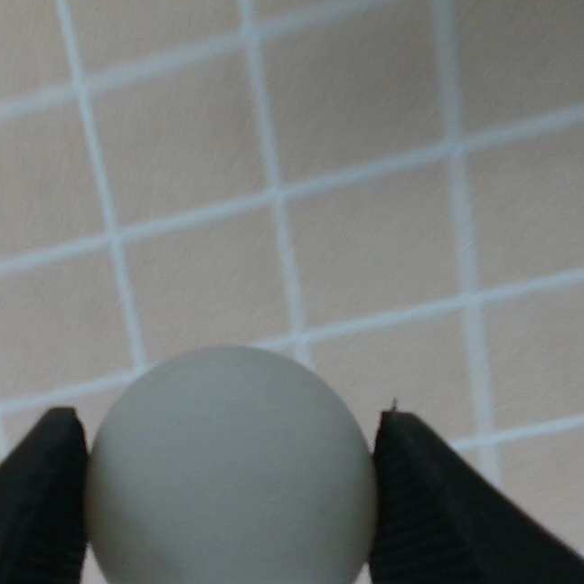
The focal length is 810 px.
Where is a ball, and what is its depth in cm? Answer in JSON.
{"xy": [230, 490], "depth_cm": 9.3}
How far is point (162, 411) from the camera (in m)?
0.098
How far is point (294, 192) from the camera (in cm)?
24.2
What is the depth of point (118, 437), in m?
0.101
